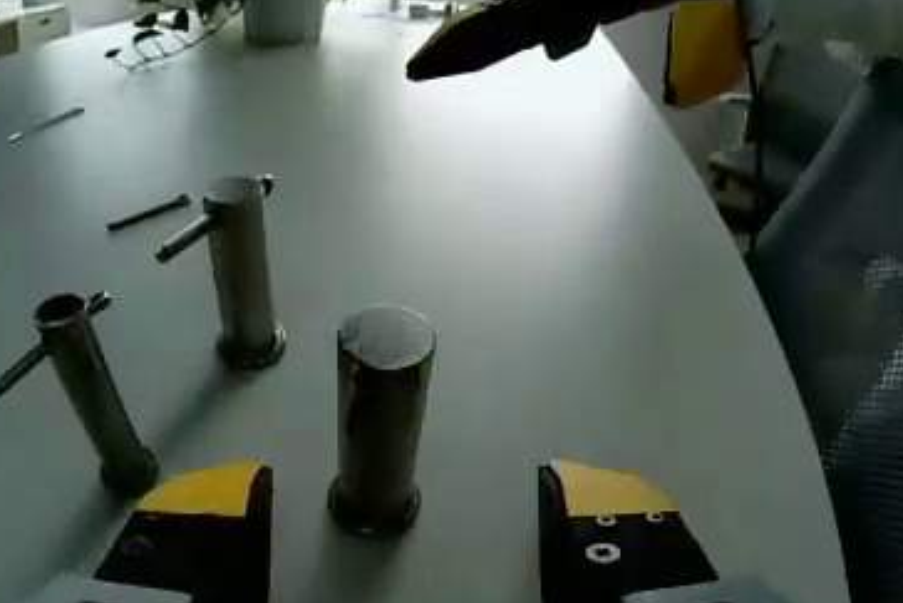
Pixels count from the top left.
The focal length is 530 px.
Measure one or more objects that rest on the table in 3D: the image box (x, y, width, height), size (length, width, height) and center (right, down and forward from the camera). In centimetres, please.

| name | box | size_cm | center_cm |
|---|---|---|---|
| metal cylinder | [32, 293, 127, 203] | [1.6, 1.2, 6.3] | [-8.8, 3.0, 11.1] |
| metal cylinder | [327, 305, 110, 231] | [2.2, 1.7, 6.5] | [-1.7, 3.4, 12.0] |

